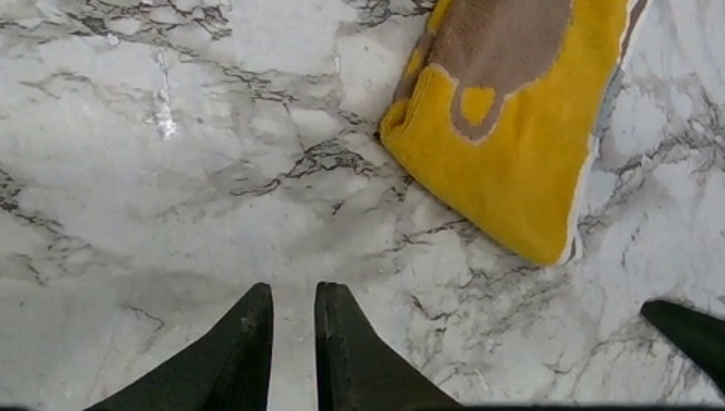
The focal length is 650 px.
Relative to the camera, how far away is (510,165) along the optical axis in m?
0.304

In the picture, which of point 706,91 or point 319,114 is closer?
point 319,114

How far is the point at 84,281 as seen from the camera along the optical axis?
0.197m

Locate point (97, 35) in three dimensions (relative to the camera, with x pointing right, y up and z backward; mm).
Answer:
(-82, 53, -197)

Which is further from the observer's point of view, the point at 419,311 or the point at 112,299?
the point at 419,311

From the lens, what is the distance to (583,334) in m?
0.384

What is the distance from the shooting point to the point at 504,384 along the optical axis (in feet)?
1.105

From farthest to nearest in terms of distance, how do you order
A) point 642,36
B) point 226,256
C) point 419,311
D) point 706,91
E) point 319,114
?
1. point 706,91
2. point 642,36
3. point 419,311
4. point 319,114
5. point 226,256

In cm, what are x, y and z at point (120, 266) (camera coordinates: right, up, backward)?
(-7.8, -2.0, -20.4)

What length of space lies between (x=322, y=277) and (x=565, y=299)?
0.572 ft

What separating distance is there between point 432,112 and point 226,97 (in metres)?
0.088

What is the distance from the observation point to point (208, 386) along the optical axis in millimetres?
85

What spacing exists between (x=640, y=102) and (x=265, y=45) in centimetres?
27.6

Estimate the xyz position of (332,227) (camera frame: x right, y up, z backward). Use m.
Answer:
(-0.012, -0.009, -0.260)

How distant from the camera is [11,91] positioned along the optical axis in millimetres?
181

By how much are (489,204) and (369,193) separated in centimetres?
5.9

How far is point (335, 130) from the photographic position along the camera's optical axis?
0.259m

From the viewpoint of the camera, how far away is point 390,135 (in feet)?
0.868

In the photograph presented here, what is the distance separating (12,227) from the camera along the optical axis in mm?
182

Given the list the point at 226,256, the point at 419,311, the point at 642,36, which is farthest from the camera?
the point at 642,36

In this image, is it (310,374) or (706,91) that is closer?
(310,374)

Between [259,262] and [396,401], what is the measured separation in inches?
6.43
